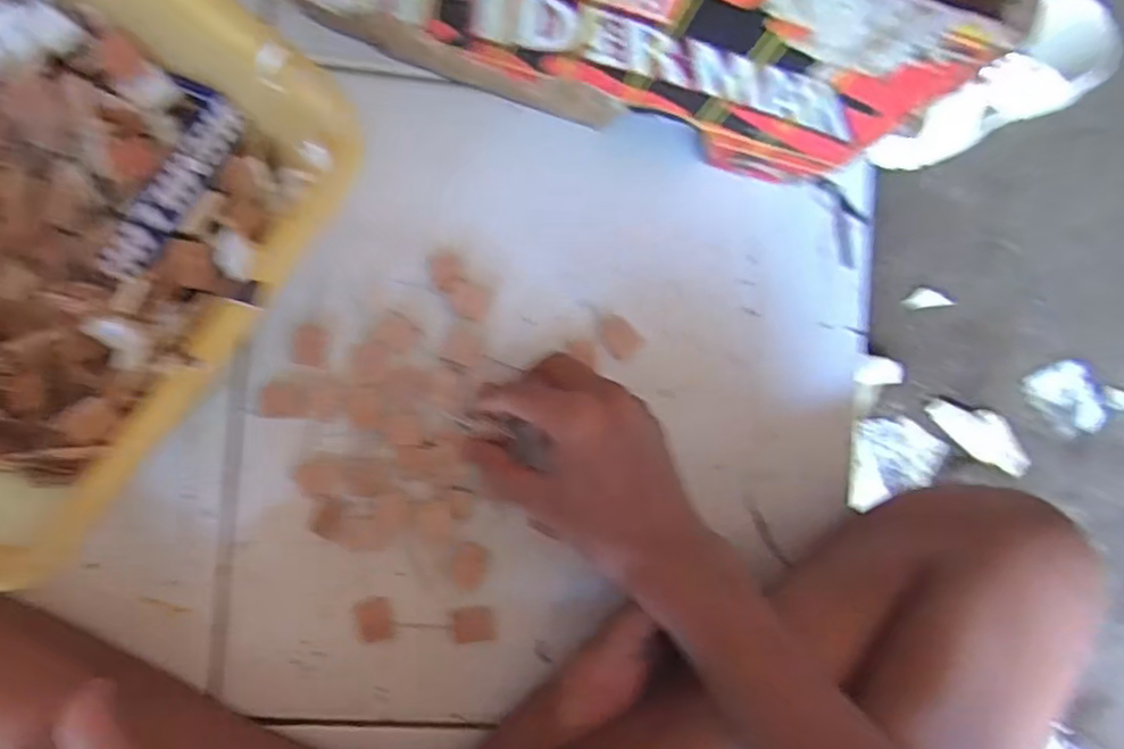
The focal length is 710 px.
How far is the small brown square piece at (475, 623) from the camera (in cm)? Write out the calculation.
Endpoints: (449, 625), (496, 625)
True span ~ 2.9 cm
Span in the image = 496 - 449 = 47 px
Depth = focal length * true span / span in the image = 710 * 2.9 / 47 = 43.8 cm
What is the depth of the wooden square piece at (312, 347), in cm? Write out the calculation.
Endpoints: (310, 321), (310, 366)
True span ~ 2.7 cm
Span in the image = 366 - 321 = 45 px
Depth = focal length * true span / span in the image = 710 * 2.7 / 45 = 42.6 cm
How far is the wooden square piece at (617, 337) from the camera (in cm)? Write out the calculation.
Endpoints: (599, 319), (636, 353)
True span ~ 3.2 cm
Span in the image = sqrt((636 - 599)**2 + (353 - 319)**2) = 50 px
Depth = focal length * true span / span in the image = 710 * 3.2 / 50 = 45.4 cm
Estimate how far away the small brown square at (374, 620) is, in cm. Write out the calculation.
Endpoints: (374, 597), (374, 643)
True span ~ 2.8 cm
Span in the image = 643 - 597 = 46 px
Depth = focal length * true span / span in the image = 710 * 2.8 / 46 = 43.2 cm
